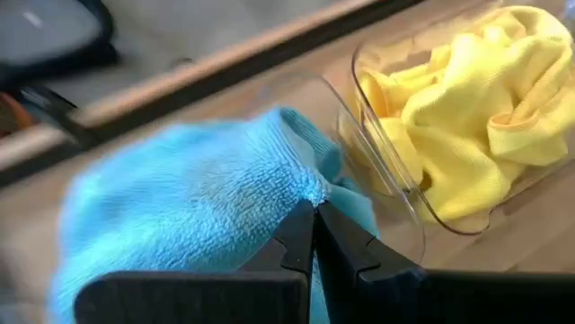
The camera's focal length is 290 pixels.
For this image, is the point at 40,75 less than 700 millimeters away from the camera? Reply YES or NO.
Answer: NO.
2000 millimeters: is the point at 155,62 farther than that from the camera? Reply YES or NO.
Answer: NO.
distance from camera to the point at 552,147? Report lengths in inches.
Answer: About 9.6 inches.
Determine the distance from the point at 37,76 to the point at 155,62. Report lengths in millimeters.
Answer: About 410 millimeters.
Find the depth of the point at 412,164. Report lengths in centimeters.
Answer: About 22.0 centimeters.
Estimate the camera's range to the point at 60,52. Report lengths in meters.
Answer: About 1.055 meters.
